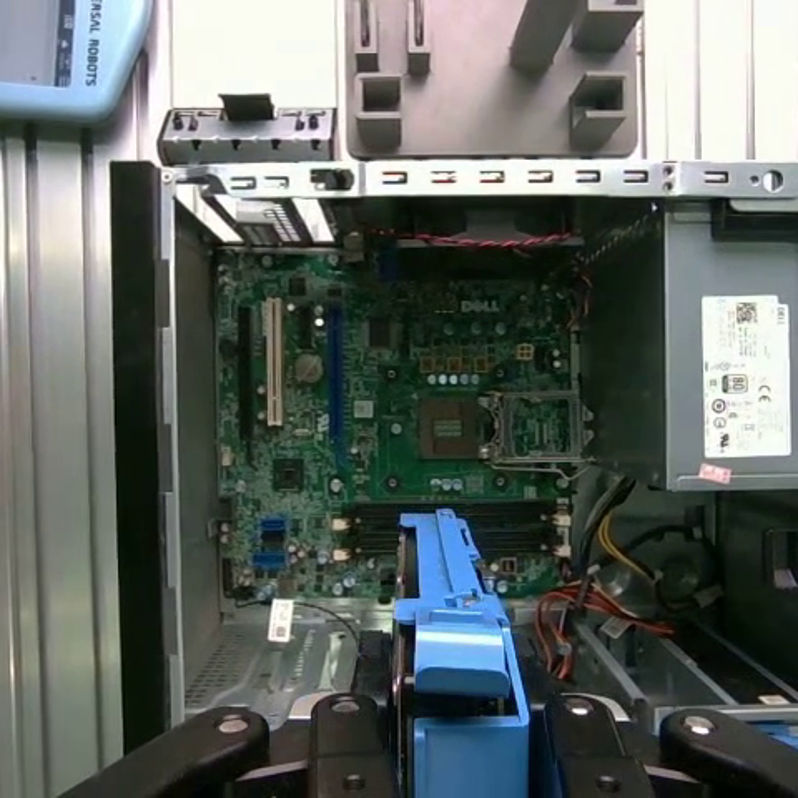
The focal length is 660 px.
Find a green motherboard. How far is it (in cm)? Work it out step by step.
Pixel: (396, 383)
Edges: (219, 426), (581, 423)
Size in the image = √((581 - 219)² + (426 - 423)²) = 362 px
Real size ≈ 24.6 cm
Distance = focal length × real size / size in the image = 660 × 24.6 / 362 = 44.9 cm
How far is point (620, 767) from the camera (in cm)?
9.3
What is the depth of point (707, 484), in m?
0.32
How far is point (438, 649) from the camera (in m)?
0.12
